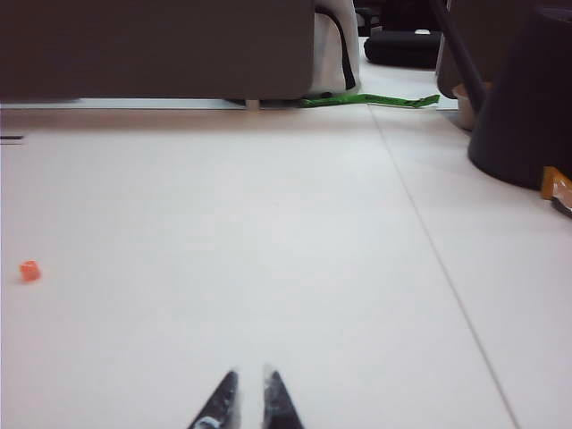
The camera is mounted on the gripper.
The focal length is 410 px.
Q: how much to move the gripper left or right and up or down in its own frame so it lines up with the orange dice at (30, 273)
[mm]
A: The alignment correction needed for the orange dice at (30, 273) in the gripper's frame is 204 mm left and 131 mm down.
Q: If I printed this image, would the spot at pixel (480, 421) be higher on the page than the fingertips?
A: No.
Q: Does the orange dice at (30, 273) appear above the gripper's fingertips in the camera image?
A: Yes.
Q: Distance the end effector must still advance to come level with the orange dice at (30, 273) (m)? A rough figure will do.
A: The approach-axis offset between the TCP and the orange dice at (30, 273) is 0.19 m.
